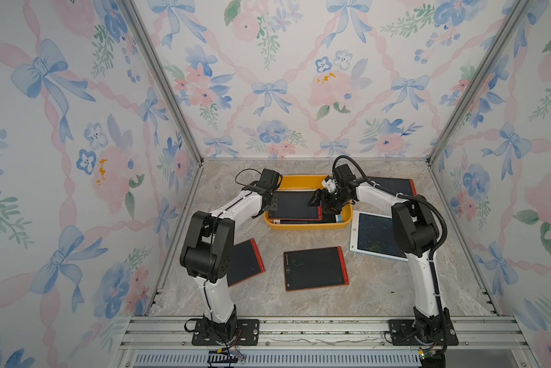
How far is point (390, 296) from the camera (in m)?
0.829
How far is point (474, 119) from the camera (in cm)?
97.0
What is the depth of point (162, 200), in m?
0.953
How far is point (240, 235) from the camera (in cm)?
96.8
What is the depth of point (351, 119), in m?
1.087
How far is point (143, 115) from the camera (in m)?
0.841
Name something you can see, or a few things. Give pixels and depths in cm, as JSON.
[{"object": "aluminium front rail frame", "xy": [283, 343], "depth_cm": 74.4}]
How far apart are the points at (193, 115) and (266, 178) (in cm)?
53.6
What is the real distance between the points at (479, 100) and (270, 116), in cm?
83.7
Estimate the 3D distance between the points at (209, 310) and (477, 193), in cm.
102.0
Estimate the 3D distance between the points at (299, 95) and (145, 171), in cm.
64.7
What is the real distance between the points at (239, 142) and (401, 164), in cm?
80.8
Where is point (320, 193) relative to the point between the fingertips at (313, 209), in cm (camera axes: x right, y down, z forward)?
2.2, -6.7, -6.1
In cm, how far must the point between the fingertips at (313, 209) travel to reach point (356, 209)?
18.8
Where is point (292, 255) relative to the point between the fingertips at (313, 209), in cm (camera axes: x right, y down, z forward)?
-8.5, 16.6, -8.3
